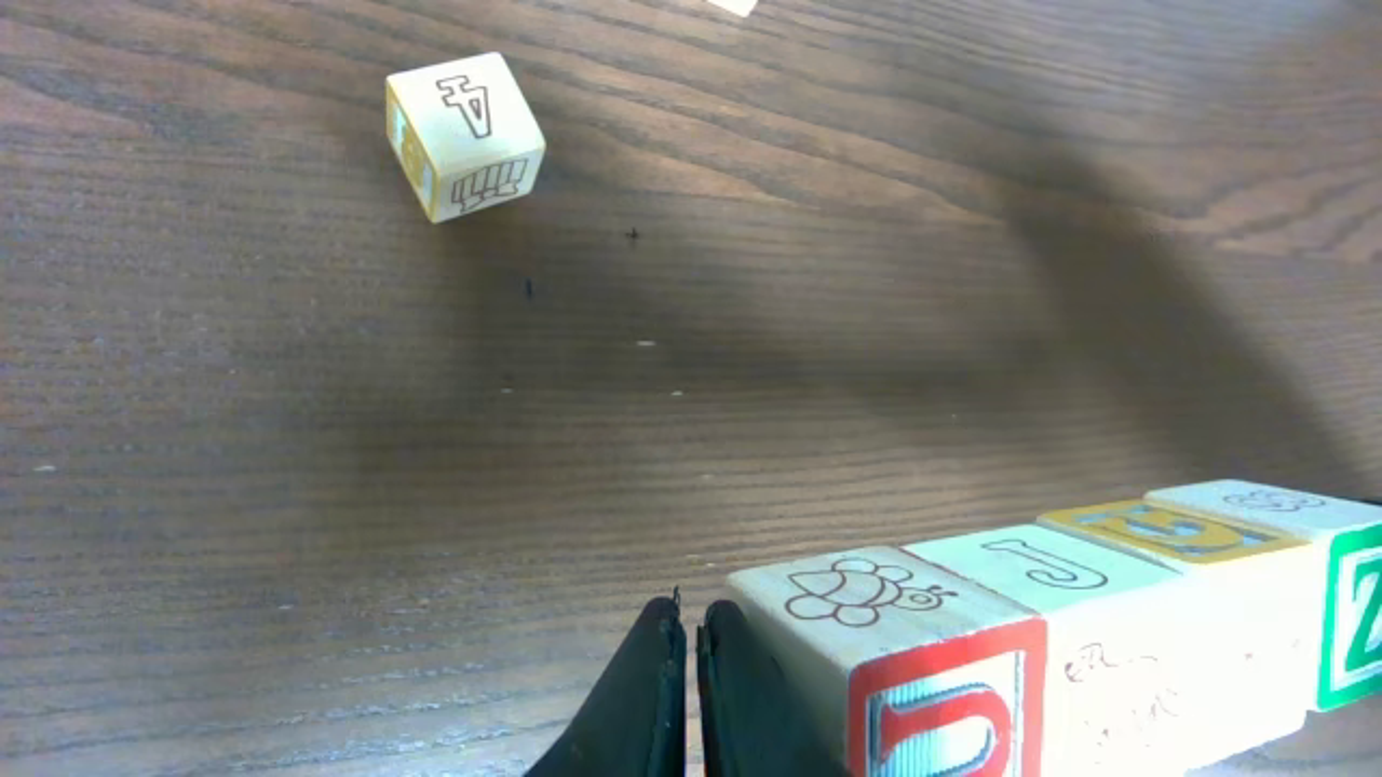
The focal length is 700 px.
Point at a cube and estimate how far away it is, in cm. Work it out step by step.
Location: (467, 141)
Edges: (441, 63), (488, 206)
Size in the image = sqrt((488 - 441)^2 + (206 - 63)^2) = 151 px
Real size: about 3.8 cm
Depth = focal length * real size / size in the image = 700 * 3.8 / 151 = 17.6 cm
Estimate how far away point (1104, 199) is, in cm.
31.5
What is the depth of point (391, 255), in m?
0.19
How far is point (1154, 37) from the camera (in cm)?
36.2
